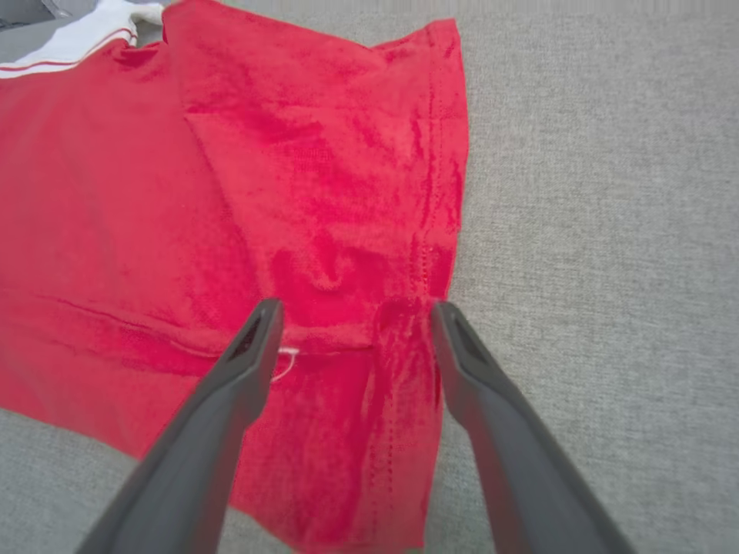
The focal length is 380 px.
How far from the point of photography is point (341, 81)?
20.5 centimetres

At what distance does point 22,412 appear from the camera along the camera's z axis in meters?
0.17

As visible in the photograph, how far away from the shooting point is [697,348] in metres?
0.14

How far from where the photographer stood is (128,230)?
0.19 meters

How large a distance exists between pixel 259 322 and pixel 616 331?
12.8cm

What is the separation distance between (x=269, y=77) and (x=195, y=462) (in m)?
0.20

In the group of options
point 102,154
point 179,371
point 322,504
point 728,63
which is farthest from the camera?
point 102,154

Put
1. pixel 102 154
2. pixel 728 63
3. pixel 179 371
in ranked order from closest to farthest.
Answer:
pixel 179 371, pixel 728 63, pixel 102 154

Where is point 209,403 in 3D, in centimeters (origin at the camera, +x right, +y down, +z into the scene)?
(-3.0, 2.4, 7.0)

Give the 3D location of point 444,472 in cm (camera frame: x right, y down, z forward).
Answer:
(2.6, 6.9, 13.6)

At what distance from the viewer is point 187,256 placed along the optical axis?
0.18m

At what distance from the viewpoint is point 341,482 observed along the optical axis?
13.3cm

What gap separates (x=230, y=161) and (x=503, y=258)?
14.1 centimetres

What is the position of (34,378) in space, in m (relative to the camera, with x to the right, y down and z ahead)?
(-0.163, 0.049, 0.168)

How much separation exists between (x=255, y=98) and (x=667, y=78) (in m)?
0.21

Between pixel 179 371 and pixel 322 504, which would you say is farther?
pixel 179 371

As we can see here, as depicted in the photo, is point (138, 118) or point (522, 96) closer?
point (522, 96)

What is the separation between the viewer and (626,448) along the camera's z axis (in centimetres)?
12.9

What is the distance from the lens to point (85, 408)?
6.26 inches

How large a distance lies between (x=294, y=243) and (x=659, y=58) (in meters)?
0.20

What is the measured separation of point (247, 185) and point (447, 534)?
16.8cm

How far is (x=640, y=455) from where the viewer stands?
128mm

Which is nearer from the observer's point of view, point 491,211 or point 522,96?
point 491,211
